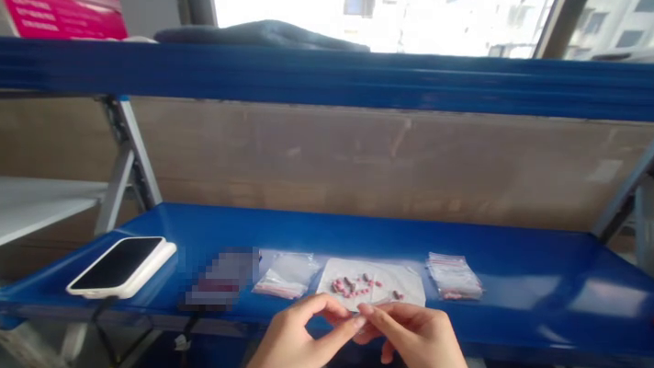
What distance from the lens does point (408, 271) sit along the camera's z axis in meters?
0.506

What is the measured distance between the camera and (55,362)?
22.43 inches

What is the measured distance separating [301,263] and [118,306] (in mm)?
271

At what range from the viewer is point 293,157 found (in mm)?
1293

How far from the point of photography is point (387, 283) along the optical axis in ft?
1.559

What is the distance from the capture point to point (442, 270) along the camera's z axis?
0.502 m

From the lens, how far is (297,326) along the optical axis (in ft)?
0.824

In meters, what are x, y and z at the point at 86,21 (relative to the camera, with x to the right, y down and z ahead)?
(-0.228, -0.205, 0.311)

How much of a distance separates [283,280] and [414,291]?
8.40 inches

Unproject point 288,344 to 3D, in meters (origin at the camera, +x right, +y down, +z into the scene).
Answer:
(-0.031, 0.179, 0.238)

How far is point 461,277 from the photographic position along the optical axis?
18.85 inches

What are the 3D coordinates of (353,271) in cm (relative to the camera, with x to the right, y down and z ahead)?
(5.0, 20.9, 50.6)

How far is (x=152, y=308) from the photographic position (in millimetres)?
477

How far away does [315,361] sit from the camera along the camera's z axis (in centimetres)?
23.5
